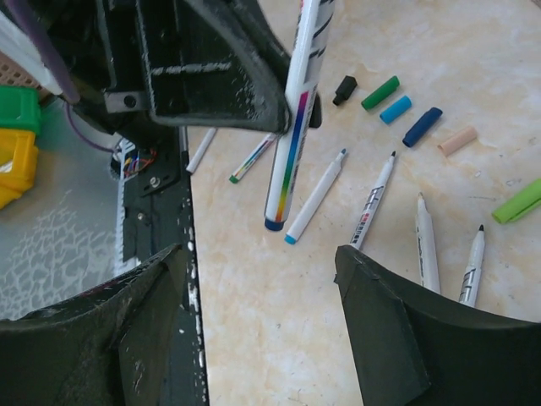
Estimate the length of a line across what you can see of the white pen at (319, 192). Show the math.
Actual size ≈ 11.1 cm
Edges: (288, 243), (346, 149)
Size in the image = √((346 - 288)² + (243 - 149)²) = 110 px
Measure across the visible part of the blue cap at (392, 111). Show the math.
Actual size ≈ 3.3 cm
Edges: (382, 120), (409, 99)
Size in the image = √((409 - 382)² + (120 - 99)²) = 34 px
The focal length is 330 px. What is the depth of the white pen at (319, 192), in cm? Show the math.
Distance = focal length × actual size / size in the image = 330 × 11.1 / 110 = 33.3 cm
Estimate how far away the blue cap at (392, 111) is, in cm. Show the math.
Distance = focal length × actual size / size in the image = 330 × 3.3 / 34 = 32.0 cm
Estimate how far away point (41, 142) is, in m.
0.695
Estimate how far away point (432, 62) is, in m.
0.334
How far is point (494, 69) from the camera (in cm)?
30.1
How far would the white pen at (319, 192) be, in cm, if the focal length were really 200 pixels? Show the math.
Distance = focal length × actual size / size in the image = 200 × 11.1 / 110 = 20.2 cm
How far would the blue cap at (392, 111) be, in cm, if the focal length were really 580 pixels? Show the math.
Distance = focal length × actual size / size in the image = 580 × 3.3 / 34 = 56.3 cm
